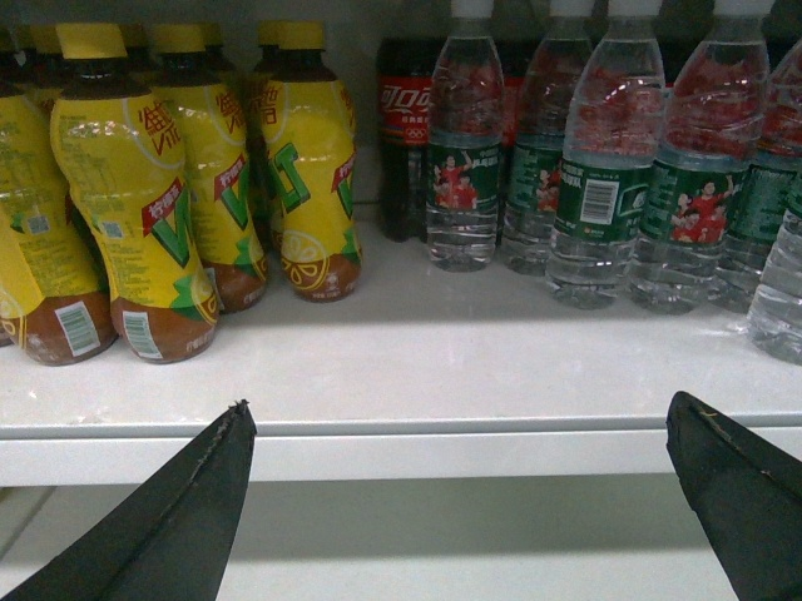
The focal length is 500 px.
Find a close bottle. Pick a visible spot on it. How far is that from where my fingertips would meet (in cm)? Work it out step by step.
Where the fingertips would meet: pixel (454, 428), depth ≈ 10.0 cm
Close bottle: pixel (614, 124), depth ≈ 33.8 cm
Ahead = object depth - fingertip depth = 33.8 - 10.0 = 23.8 cm
Right of the fingertips ≈ 13.0 cm
Down from the fingertips ≈ -15.3 cm
Total distance = sqrt(ahead^2 + right^2 + down^2) = sqrt(23.8^2 + 13.0^2 + (-15.3)^2) = 31.1 cm
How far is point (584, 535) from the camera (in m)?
0.515
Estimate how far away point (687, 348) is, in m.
0.362
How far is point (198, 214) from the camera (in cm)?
35.0
